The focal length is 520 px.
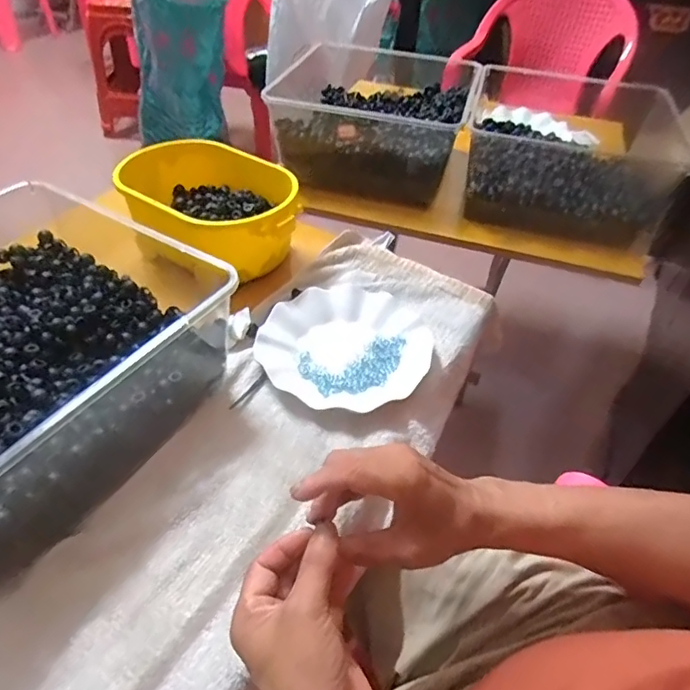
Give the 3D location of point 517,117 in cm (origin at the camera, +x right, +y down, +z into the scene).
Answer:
(37.7, -49.8, 113.5)

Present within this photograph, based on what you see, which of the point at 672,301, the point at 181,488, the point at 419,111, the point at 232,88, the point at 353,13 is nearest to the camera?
the point at 181,488

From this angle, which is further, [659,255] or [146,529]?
[659,255]

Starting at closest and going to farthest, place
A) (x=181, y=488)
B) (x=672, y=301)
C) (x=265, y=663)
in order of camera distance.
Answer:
(x=265, y=663)
(x=181, y=488)
(x=672, y=301)

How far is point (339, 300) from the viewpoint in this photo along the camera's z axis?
62.3 centimetres

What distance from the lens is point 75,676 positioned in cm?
35.4

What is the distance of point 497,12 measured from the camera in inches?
66.10

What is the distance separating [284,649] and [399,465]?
0.128m

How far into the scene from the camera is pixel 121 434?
413 millimetres

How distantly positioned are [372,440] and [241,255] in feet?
0.909

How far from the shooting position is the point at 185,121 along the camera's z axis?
5.291 ft

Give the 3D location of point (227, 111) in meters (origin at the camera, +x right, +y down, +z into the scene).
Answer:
(-0.409, -0.817, 1.814)

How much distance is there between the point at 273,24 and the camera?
146.2 centimetres

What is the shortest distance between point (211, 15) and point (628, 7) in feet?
3.791

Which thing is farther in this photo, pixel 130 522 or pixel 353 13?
pixel 353 13

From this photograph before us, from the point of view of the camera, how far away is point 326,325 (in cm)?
60.5

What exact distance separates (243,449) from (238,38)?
1.545 metres

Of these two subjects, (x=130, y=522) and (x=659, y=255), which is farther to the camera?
(x=659, y=255)

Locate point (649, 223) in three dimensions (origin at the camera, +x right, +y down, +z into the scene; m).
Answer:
(0.849, -0.339, 1.447)

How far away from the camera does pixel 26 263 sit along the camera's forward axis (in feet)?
1.796

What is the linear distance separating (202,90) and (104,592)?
1507mm

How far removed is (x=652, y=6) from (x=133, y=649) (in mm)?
2218

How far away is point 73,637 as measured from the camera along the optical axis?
37.1cm
